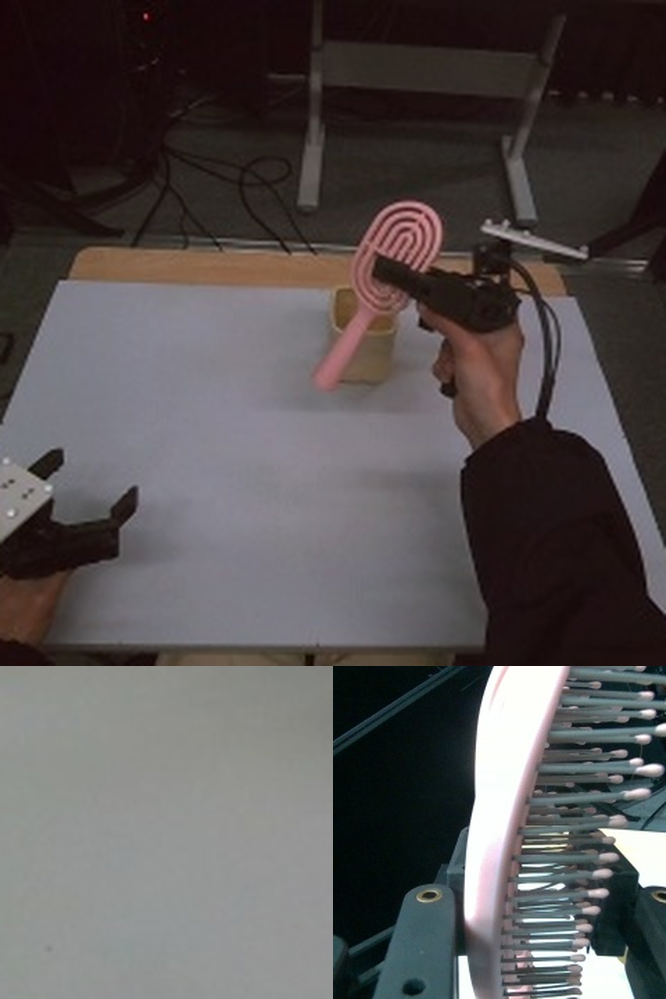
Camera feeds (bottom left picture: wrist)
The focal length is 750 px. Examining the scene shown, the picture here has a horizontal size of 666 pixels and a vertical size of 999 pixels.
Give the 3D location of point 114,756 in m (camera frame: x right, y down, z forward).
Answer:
(-0.023, -0.032, 0.330)

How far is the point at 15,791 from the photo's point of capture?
0.998 ft

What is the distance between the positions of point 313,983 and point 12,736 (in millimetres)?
191

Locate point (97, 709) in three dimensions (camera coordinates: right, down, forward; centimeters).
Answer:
(-3.4, -6.0, 37.1)

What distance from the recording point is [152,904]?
24.7cm

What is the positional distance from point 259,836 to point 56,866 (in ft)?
0.252

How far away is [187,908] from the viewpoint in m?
0.245

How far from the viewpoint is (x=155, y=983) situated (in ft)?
0.713

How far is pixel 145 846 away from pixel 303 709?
14.2 cm

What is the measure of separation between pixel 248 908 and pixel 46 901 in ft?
0.220

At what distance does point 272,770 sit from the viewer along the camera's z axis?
12.73 inches

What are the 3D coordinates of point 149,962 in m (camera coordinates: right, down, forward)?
(-0.005, 0.040, 0.224)

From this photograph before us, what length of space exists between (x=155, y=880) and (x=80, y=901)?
28mm

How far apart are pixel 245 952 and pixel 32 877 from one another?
0.079 m

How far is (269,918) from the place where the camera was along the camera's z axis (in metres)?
0.242

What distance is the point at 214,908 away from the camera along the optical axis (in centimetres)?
24.6

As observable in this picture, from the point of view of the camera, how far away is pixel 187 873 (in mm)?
262

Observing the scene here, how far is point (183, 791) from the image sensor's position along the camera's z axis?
30.7 centimetres
